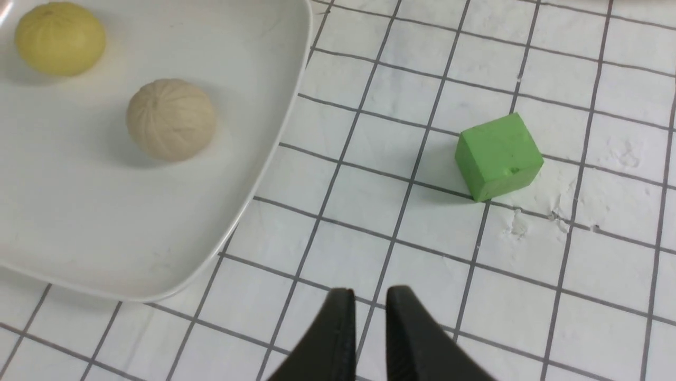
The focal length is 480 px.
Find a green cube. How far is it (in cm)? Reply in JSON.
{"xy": [499, 156], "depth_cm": 26.5}
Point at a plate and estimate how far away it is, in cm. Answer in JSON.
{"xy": [106, 223], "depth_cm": 29.5}
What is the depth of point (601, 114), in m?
0.309
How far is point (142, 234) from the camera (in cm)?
29.0
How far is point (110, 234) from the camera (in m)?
0.292
